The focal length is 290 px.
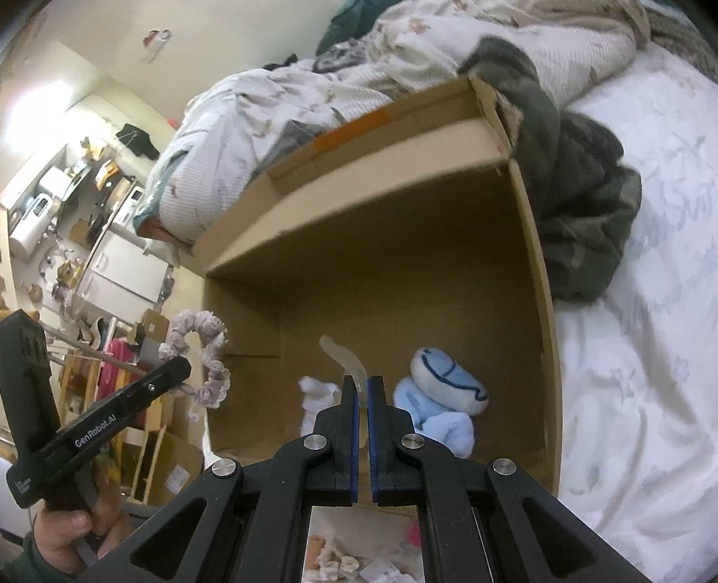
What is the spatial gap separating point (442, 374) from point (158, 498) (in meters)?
1.278

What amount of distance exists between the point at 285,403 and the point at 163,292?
2.609 metres

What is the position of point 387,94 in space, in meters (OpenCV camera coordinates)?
(0.043, -0.309, 0.378)

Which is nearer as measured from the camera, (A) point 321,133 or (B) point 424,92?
(B) point 424,92

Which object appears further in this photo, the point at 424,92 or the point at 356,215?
the point at 424,92

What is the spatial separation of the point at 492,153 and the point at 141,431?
183.9cm

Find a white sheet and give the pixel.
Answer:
[649,338]

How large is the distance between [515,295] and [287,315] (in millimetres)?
245

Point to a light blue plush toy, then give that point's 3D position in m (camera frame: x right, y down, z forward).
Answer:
(448, 386), at (0.062, 0.064, 0.186)

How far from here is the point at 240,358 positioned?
0.285m

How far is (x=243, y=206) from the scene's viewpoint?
13.07 inches

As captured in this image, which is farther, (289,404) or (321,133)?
(321,133)

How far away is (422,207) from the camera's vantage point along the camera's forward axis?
6.91 inches

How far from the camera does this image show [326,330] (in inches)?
11.81

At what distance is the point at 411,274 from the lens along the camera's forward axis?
0.259 m

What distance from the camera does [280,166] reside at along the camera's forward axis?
1.187 ft

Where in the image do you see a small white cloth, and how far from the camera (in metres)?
[318,395], 0.254 metres

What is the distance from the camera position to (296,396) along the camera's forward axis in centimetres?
30.7

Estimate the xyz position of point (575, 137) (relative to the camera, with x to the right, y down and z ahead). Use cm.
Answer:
(17.4, -13.0, 16.4)

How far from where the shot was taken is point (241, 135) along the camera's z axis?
534 millimetres
